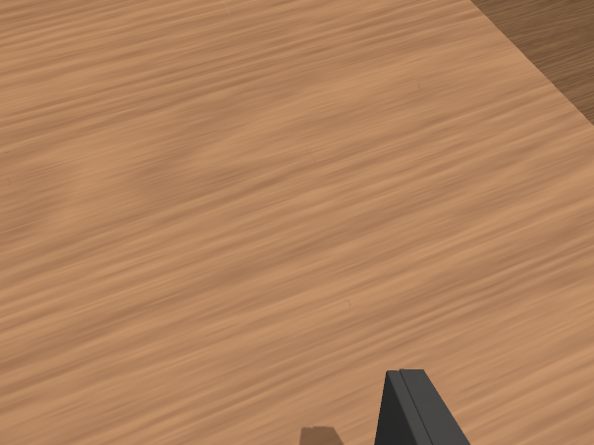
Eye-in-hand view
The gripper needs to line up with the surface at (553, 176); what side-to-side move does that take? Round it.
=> I'd say 11 cm to the right.
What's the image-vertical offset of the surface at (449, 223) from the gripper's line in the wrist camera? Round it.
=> Go 1 cm up.
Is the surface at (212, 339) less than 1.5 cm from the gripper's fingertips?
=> no
